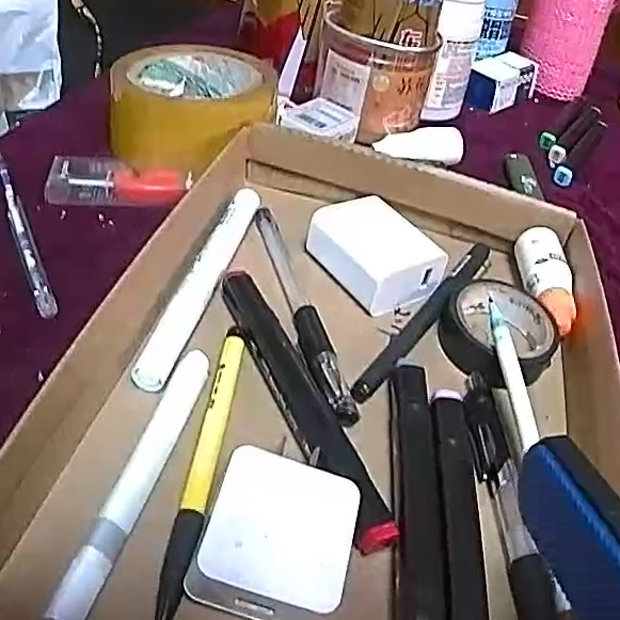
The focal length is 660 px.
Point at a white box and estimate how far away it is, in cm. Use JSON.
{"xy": [368, 247], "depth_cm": 31.1}
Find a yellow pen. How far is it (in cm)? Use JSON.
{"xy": [196, 469], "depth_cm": 22.6}
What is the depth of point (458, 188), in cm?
35.9
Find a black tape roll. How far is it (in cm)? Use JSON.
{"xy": [463, 329], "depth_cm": 28.4}
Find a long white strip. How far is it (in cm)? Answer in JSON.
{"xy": [168, 338], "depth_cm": 27.1}
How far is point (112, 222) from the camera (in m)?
0.355
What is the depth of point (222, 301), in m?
0.310
